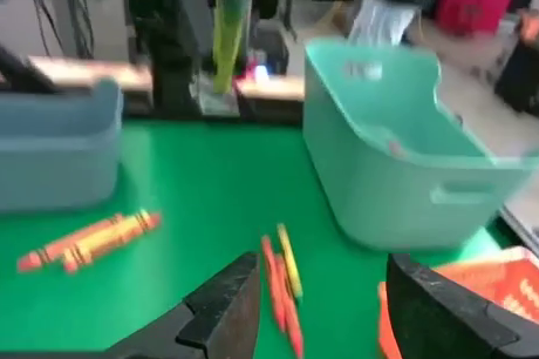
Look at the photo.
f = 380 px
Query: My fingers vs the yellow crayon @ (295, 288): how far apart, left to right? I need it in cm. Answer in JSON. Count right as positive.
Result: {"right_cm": -1.1}
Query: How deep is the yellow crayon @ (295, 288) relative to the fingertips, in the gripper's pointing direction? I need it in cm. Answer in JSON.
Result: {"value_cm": 17.5}
